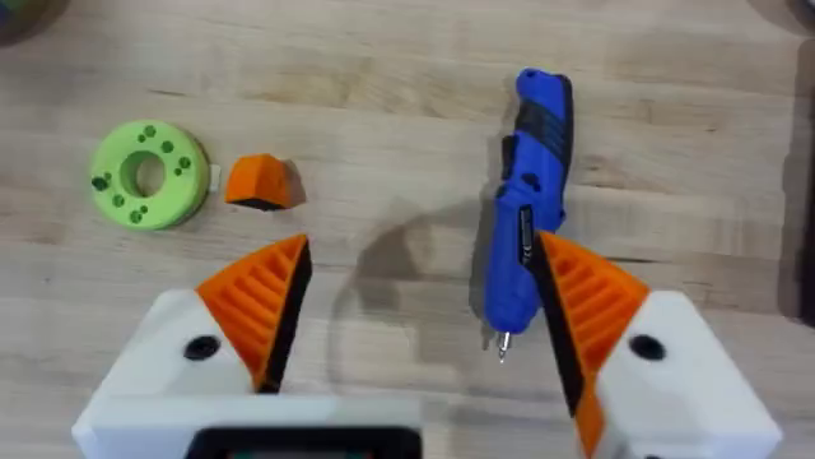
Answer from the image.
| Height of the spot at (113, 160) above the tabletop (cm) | 2.0 |
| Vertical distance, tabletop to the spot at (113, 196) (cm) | 2.0 |
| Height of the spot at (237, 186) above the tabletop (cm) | 8.2 |
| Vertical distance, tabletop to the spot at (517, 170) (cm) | 3.5 |
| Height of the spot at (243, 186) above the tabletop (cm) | 8.4 |
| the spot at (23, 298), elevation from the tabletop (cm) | 0.0 |
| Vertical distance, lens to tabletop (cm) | 39.0 |
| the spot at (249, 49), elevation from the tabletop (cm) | 0.0 |
